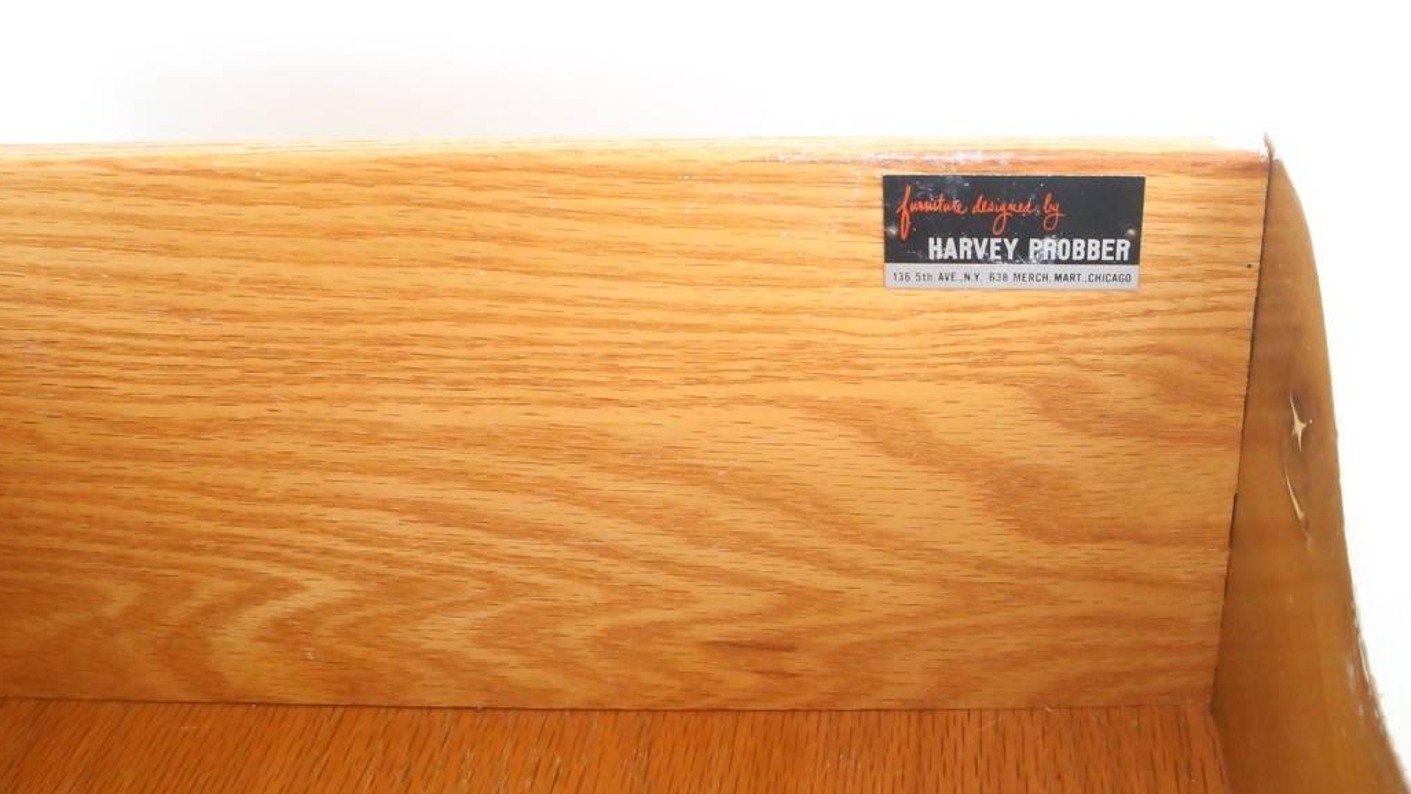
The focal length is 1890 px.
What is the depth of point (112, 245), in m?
0.470
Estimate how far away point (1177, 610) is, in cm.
49.5
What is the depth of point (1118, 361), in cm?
45.8
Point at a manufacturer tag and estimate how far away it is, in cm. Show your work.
Pixel: (1011, 231)
Endpoints: (883, 231), (1139, 231)
Span in pixels = 1139 − 883 = 256 px
Physical span ≈ 6.0 cm
Depth = focal length × physical span ÷ span in pixels = 1890 × 6.0 ÷ 256 = 44.3 cm
